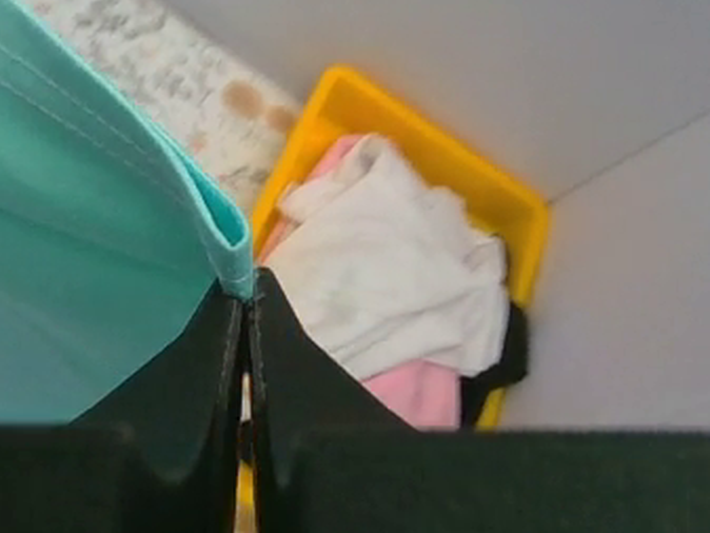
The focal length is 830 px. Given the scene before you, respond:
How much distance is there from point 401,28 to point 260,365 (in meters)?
0.621

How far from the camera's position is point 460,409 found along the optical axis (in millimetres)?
678

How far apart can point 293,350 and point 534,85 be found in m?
0.622

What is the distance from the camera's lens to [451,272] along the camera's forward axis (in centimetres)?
68.7

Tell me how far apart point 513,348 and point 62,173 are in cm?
56.5

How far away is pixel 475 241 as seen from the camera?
2.426 ft

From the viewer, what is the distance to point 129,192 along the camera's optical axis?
173 millimetres

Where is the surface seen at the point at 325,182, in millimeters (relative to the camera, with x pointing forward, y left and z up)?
(696, 25, 71)

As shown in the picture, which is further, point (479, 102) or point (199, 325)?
point (479, 102)

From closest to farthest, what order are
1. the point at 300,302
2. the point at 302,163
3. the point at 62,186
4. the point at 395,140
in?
1. the point at 62,186
2. the point at 300,302
3. the point at 302,163
4. the point at 395,140

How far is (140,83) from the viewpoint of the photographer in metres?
0.691

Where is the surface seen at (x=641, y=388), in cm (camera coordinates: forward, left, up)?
(56.5, -18.2, -7.7)

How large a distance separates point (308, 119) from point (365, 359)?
20.8 cm

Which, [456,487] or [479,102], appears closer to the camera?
[456,487]

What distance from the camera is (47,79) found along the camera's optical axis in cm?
16.7

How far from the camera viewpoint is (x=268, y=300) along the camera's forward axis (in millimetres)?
127

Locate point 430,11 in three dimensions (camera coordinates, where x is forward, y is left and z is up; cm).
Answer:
(66.0, -6.1, 20.5)

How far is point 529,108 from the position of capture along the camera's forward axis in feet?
2.316

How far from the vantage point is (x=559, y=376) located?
0.648m

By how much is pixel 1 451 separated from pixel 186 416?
50mm

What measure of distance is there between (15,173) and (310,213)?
19.98 inches

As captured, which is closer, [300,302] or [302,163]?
[300,302]

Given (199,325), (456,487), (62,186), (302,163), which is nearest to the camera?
(456,487)
